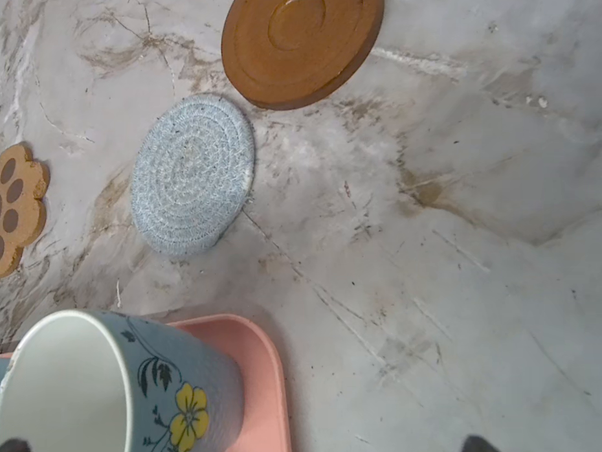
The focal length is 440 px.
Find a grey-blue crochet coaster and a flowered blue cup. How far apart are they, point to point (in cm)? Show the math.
Grey-blue crochet coaster: pixel (195, 158), depth ~ 29.7 cm
Flowered blue cup: pixel (105, 422), depth ~ 22.0 cm
Offset in the image plane ~ 13.8 cm
Depth offset = 29.7 - 22.0 = 7.7 cm
Total distance = sqrt(offset in the image plane**2 + depth offset**2) = sqrt(13.8**2 + 7.7**2) = 15.8 cm
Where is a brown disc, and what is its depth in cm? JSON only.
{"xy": [303, 20], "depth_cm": 28.0}
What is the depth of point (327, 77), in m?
0.256
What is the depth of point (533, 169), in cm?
20.1
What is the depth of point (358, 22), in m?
0.253
